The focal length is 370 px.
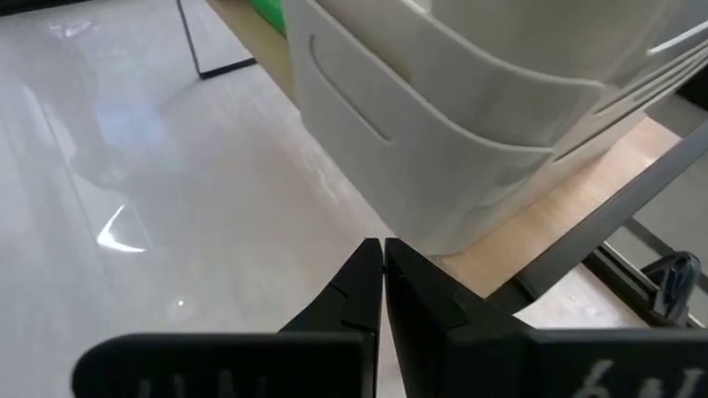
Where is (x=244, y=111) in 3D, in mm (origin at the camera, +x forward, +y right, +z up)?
(417, -123, 99)

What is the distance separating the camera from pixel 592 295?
33.0 centimetres

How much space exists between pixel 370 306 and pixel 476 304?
0.020 meters

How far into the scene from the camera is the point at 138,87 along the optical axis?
420mm

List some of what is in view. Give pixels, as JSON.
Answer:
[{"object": "white baskets", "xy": [471, 119]}]

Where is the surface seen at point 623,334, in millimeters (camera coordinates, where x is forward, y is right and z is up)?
(37, 27, -14)

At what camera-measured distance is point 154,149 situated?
372mm

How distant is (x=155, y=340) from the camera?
3.5 centimetres

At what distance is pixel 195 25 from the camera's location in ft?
1.643

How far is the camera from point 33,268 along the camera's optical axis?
0.292m

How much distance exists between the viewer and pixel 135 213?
0.329 metres

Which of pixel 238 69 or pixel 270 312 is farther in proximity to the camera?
pixel 238 69

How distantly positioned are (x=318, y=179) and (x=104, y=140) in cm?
22.0

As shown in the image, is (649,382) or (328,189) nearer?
(649,382)

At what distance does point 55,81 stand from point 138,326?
1.037ft

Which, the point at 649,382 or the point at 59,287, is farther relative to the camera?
the point at 59,287

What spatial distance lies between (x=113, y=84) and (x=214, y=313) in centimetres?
30.6

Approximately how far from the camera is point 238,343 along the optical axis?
0.035 metres
